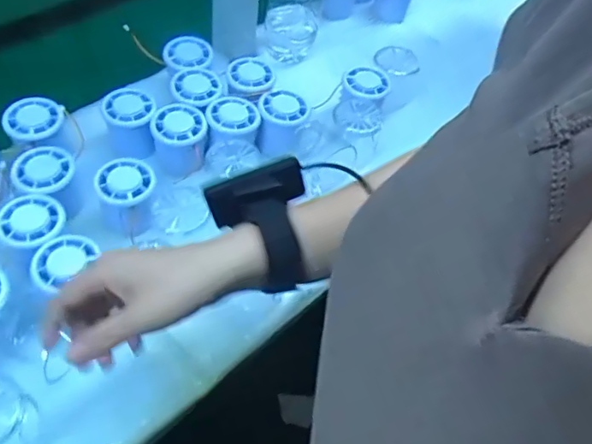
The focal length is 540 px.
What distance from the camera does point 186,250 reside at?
13.00 inches

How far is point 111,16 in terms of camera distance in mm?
759

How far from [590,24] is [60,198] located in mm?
439

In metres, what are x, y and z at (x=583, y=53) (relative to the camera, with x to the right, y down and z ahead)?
(0.092, -0.054, 0.179)

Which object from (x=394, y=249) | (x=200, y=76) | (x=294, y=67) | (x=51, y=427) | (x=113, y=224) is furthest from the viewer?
(x=294, y=67)

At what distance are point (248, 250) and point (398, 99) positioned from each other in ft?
1.41

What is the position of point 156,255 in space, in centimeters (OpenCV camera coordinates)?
(-8.6, 2.0, 32.5)

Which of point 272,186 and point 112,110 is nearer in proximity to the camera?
point 272,186

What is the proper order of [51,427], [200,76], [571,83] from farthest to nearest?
1. [200,76]
2. [51,427]
3. [571,83]

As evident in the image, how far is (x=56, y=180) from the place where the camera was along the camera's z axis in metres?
0.48

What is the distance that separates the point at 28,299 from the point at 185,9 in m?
0.58

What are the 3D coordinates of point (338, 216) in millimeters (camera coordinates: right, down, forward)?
(27, -4, 363)

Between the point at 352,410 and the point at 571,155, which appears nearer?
the point at 571,155

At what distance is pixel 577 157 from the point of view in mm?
146

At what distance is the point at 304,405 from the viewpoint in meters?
1.20

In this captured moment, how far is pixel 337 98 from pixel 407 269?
0.48m

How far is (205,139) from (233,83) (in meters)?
0.09

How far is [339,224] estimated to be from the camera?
363 mm

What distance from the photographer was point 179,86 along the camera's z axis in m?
0.58

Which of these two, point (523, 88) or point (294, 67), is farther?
point (294, 67)

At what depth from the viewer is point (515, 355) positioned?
141 mm

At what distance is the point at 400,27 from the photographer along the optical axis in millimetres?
791

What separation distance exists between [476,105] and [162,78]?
1.712 ft
